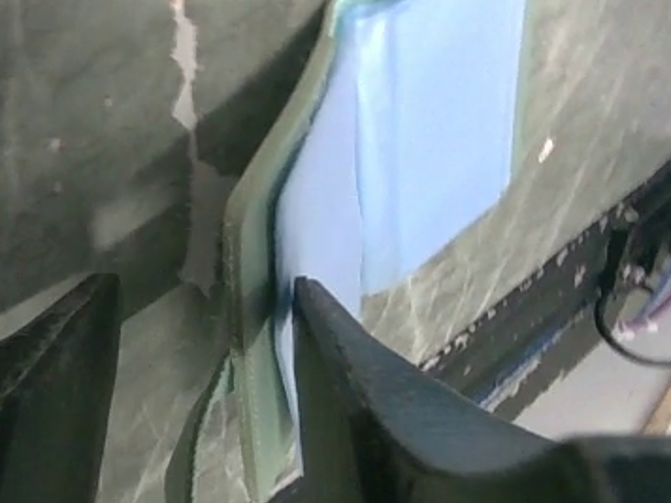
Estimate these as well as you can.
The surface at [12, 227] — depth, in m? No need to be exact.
0.13 m
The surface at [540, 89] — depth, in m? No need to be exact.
0.28 m
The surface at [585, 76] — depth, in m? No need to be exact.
0.30 m
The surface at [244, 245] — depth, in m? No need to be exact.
0.14 m
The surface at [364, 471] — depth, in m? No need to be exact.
0.08 m
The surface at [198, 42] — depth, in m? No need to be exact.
0.15 m
